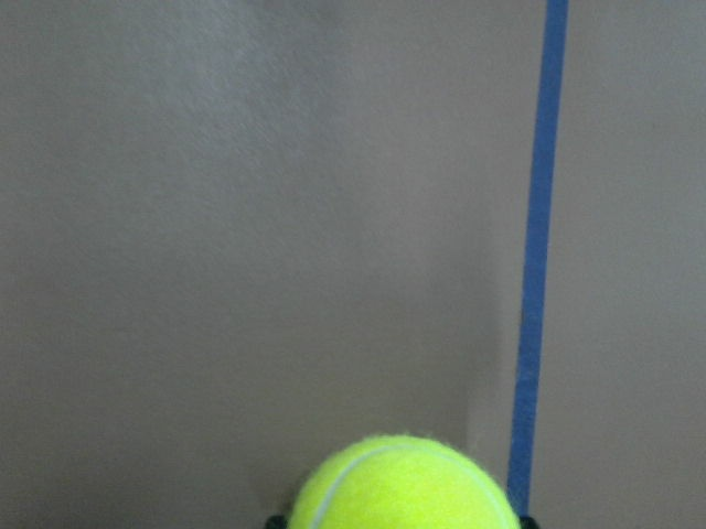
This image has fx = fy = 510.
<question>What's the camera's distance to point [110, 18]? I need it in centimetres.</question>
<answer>Around 16.1 centimetres.</answer>
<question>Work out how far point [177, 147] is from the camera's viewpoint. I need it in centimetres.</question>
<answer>Close to 16.5 centimetres.</answer>
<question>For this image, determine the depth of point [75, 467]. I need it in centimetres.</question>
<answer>Approximately 15.4 centimetres.</answer>
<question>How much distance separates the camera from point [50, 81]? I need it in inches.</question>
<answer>I'd estimate 6.1 inches.</answer>
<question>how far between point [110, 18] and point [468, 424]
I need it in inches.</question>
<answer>Straight line: 7.3 inches.</answer>
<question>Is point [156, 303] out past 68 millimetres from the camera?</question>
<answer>Yes.</answer>
